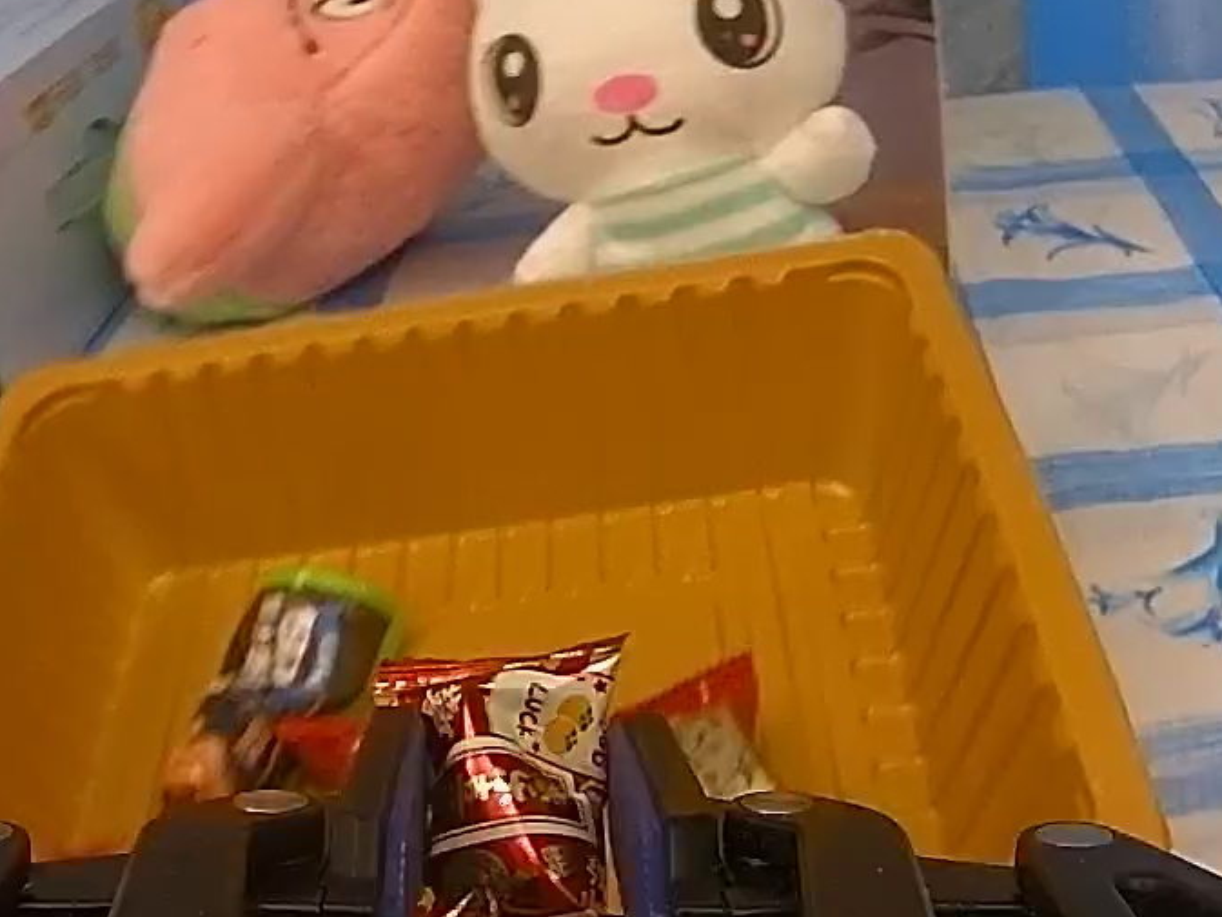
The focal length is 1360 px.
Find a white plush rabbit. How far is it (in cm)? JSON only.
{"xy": [665, 55], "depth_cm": 38.8}
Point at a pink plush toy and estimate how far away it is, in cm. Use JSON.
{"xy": [300, 109], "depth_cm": 50.1}
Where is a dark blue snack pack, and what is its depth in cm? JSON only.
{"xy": [282, 663], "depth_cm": 34.6}
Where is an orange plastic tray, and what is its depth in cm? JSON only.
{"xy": [82, 545], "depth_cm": 38.8}
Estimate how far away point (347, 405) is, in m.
0.384
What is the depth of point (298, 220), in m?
0.502
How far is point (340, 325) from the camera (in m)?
0.380
